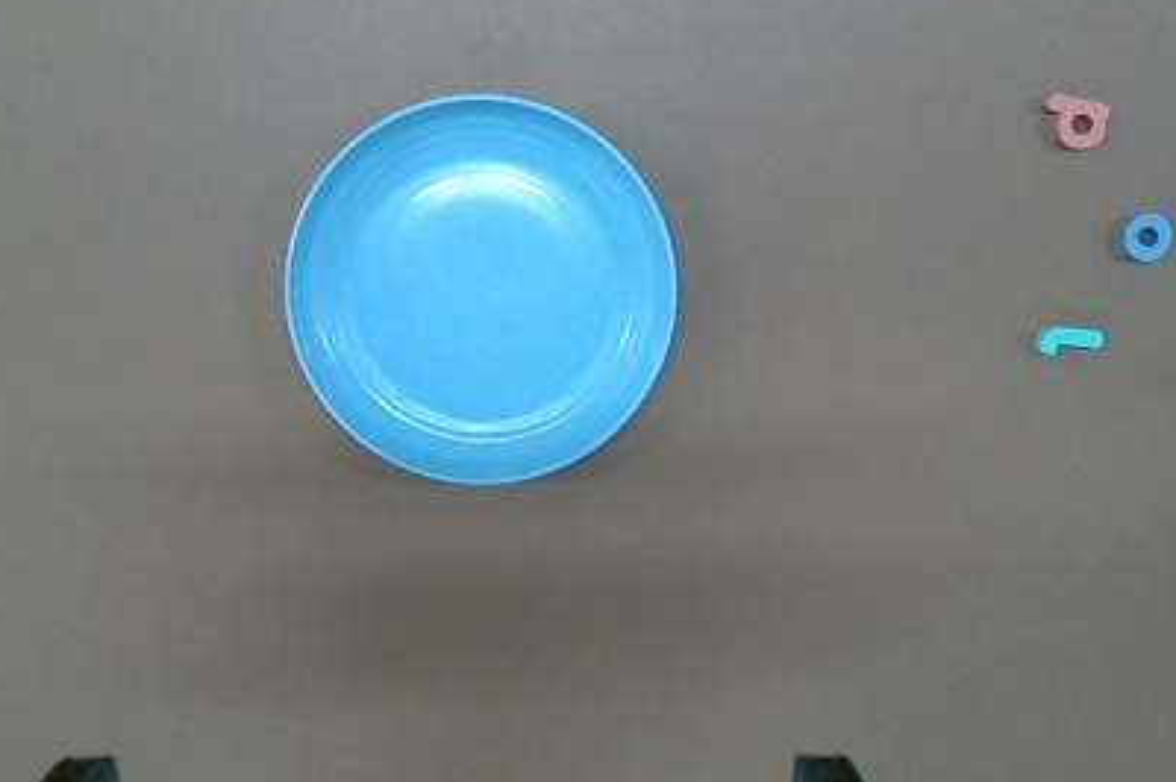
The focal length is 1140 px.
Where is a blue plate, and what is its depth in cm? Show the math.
Position in the image: (480, 251)
Edges: (286, 289), (674, 289)
Size in the image = 674 - 286 = 388 px
True size ≈ 19.6 cm
Depth = focal length · true size / size in the image = 1140 · 19.6 / 388 = 57.6 cm
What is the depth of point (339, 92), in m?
0.584
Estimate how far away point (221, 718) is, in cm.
63.8
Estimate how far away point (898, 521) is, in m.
0.618
